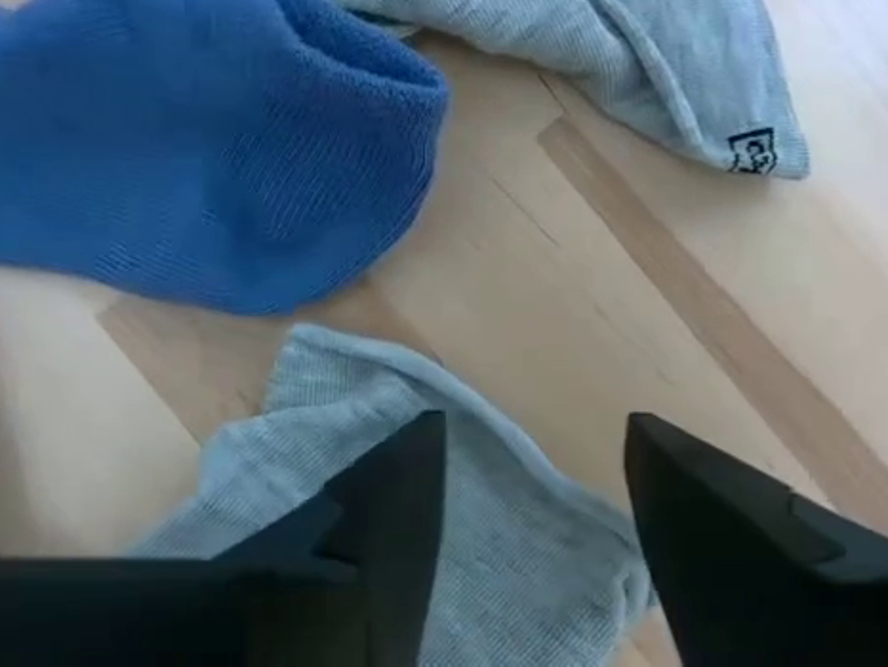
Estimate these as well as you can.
Question: If the small grey sock near x=496, y=525 slid into the blue sock near x=153, y=153, which way would the blue sock near x=153, y=153 get knocked from the camera's view, right or left?
Answer: left

Question: For a person standing opposite the camera and facing it, which side of the blue sock near x=153, y=153 is the small grey sock near x=496, y=525 on from their point of view, right or left?
Answer: left

